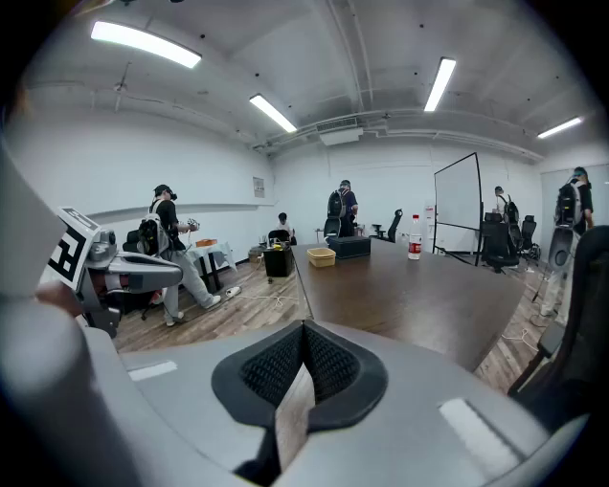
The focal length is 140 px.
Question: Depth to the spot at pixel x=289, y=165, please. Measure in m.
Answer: 4.18 m

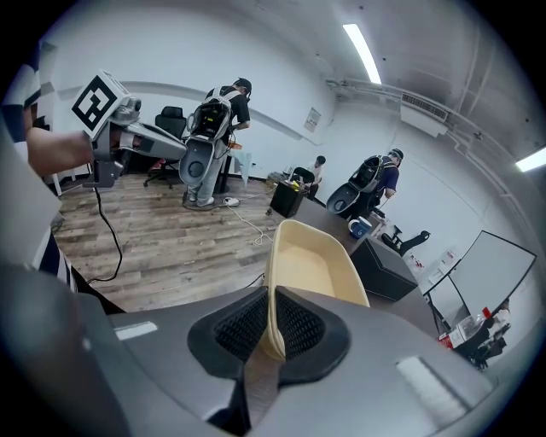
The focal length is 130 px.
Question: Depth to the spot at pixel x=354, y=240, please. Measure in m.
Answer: 0.54 m

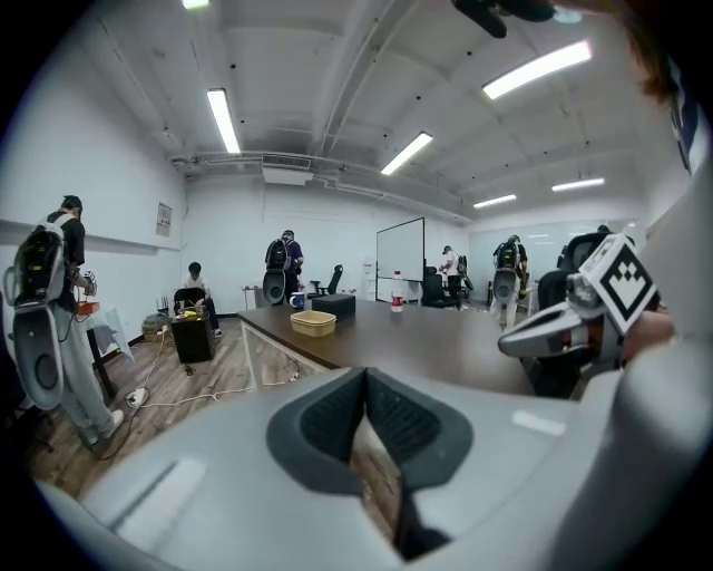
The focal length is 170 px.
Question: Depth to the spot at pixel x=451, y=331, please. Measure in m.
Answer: 0.62 m

